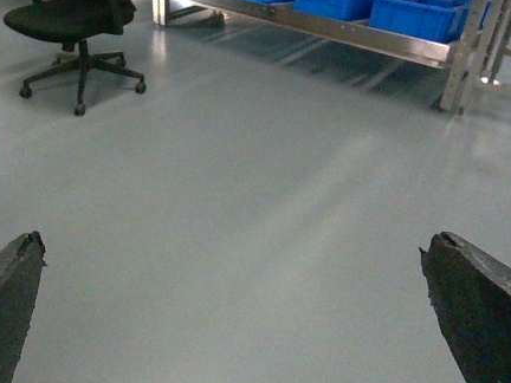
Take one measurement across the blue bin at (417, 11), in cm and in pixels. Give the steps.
Physical size ≈ 41.9 cm
Edge pixels: (374, 2), (466, 21)
Size in pixels = sqrt((466 - 374)^2 + (21 - 2)^2) = 94 px
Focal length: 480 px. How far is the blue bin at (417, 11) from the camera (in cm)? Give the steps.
Distance from the camera = focal length * physical size / size in pixels = 480 * 41.9 / 94 = 214.0 cm
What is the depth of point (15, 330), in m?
0.089
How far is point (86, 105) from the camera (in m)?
2.323
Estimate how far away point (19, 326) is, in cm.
9.0
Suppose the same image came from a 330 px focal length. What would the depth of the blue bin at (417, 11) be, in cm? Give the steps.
Distance from the camera = focal length * physical size / size in pixels = 330 * 41.9 / 94 = 147.1 cm
